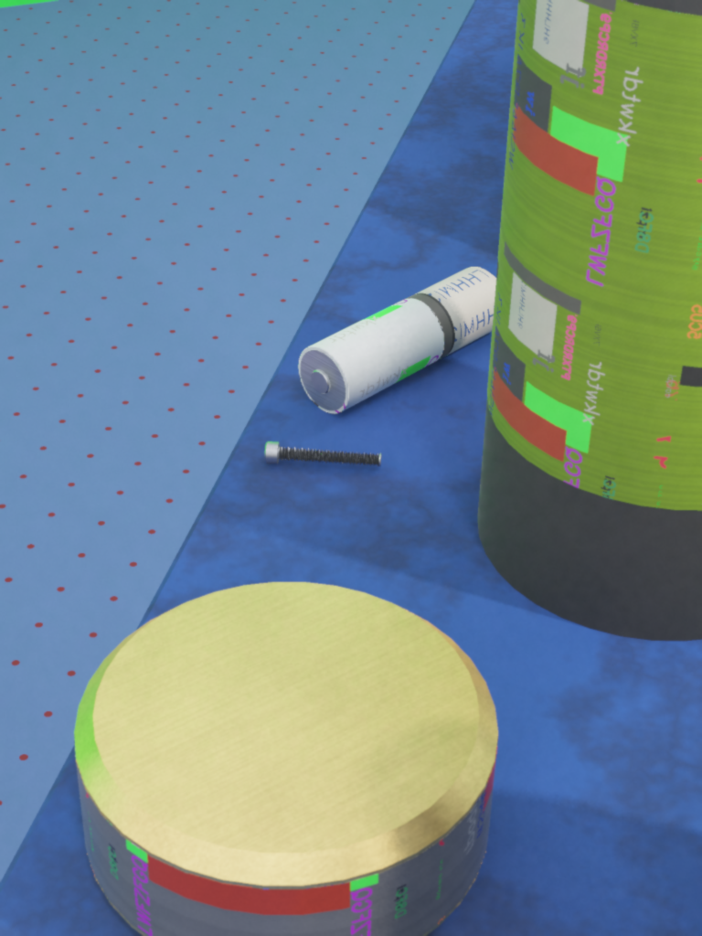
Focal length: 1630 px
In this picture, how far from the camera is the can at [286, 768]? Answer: 0.312 m
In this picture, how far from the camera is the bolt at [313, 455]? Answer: 0.450 m
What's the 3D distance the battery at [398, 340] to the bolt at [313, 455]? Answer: 0.048 m
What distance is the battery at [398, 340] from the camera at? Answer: 0.475 m
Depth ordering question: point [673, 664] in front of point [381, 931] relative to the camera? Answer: no
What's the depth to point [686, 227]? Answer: 0.332 m
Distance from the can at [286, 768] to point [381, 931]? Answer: 0.035 m
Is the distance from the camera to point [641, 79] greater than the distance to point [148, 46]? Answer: no
